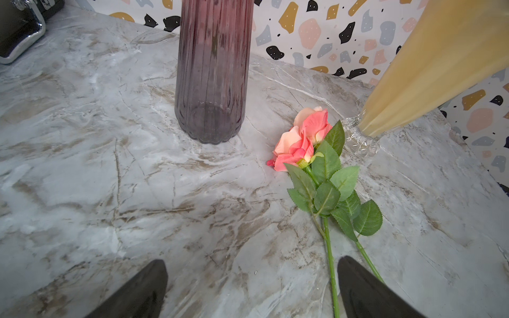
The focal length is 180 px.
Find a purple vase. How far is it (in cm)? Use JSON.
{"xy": [216, 22], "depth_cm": 16.5}
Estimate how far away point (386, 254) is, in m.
0.25
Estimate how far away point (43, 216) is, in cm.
17.9
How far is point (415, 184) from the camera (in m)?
0.34
